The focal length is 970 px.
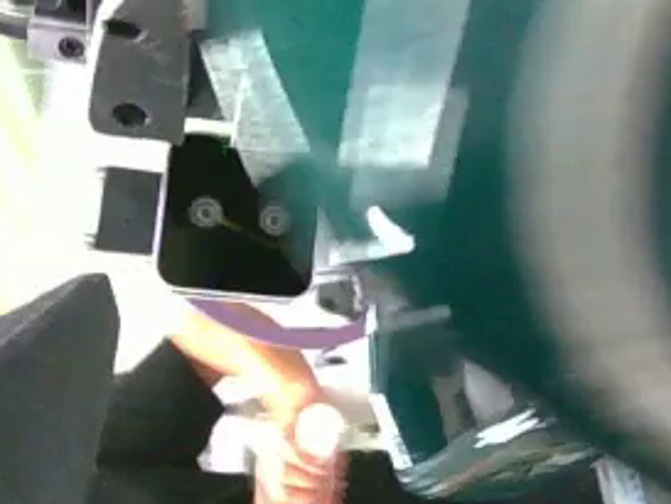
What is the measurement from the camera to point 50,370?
11.2 cm

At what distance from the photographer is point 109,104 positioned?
0.208m

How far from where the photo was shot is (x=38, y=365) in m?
0.108

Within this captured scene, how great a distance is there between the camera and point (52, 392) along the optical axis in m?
0.111

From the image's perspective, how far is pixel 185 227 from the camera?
24.9cm

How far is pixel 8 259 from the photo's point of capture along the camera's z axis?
3.347m

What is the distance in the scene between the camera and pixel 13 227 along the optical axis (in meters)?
3.268

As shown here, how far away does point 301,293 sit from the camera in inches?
9.98
